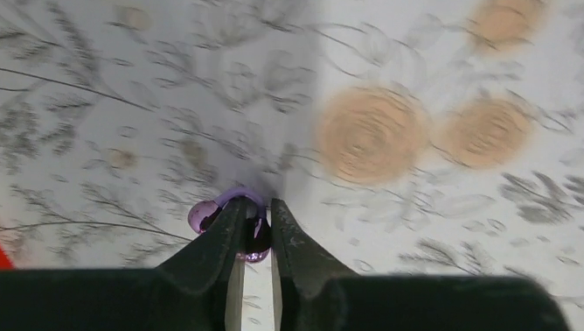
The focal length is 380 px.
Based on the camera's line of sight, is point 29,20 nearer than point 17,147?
Yes

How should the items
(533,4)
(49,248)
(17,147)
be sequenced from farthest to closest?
1. (49,248)
2. (17,147)
3. (533,4)

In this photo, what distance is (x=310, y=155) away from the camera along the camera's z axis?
0.462 feet

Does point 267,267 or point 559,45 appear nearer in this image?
point 559,45

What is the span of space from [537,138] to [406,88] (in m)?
0.051

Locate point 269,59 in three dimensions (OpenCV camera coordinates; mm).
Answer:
(-8, -35, 123)

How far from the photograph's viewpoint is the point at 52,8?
0.376ft

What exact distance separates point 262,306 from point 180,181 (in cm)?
7.7

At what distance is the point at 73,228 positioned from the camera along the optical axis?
0.524 feet

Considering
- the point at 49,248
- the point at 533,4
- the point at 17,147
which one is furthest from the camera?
the point at 49,248

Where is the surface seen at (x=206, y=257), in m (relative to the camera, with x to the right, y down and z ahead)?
(-0.019, 0.021, 0.083)

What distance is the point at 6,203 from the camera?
154mm

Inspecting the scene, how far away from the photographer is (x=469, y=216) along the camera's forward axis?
0.154 metres

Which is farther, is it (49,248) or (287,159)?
(49,248)

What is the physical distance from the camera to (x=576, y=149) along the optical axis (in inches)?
5.48

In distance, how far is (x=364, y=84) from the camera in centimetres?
12.7

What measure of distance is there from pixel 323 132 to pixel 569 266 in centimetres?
12.2

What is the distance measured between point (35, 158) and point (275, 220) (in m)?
0.104

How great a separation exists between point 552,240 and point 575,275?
2.4 centimetres

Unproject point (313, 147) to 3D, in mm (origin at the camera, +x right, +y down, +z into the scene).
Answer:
(8, -7, 139)

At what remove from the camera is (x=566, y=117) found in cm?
13.3

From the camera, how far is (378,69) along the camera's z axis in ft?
0.410
